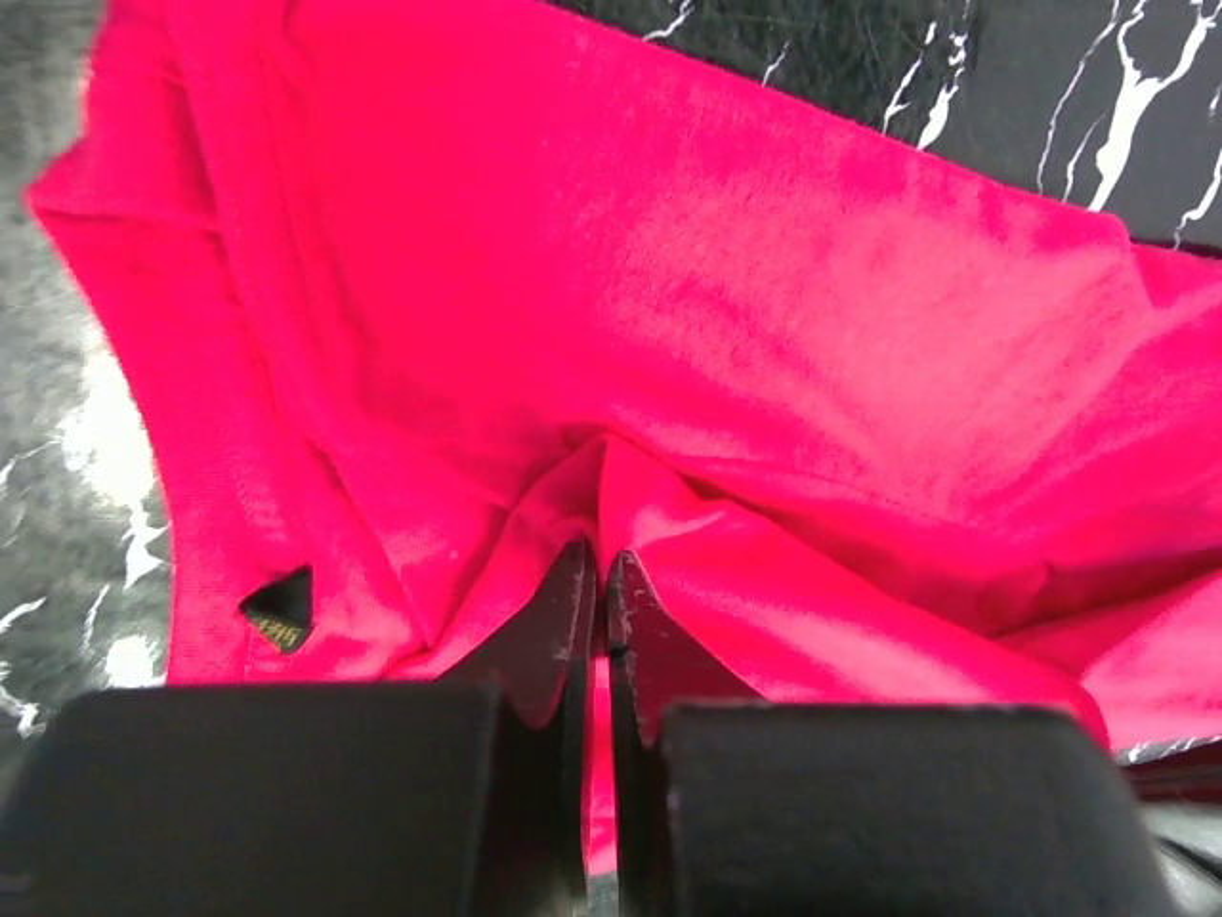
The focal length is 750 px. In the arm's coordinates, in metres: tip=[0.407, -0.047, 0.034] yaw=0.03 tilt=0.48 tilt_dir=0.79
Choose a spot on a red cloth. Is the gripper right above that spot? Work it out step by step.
Red cloth: pixel (468, 285)
Where the gripper would land: (580, 520)
Offset right in the picture: about -0.019 m
Offset up in the picture: about 0.054 m
Picture right, in the arm's axes = (cos(yaw), sin(yaw)) = (cos(0.03), sin(0.03)) = (1.000, 0.030)
Picture up, in the arm's axes = (-sin(yaw), cos(yaw)) = (-0.030, 1.000)
Move = offset right * picture right + offset up * picture up = -0.019 * (1.000, 0.030) + 0.054 * (-0.030, 1.000) = (-0.021, 0.053) m
New position = tip + move = (0.407, -0.047) + (-0.021, 0.053) = (0.386, 0.006) m
Length of the move = sqrt((-0.021)^2 + 0.053^2) = 0.057 m
Lined up (within 0.02 m)? 0.057 >= 0.02, so no
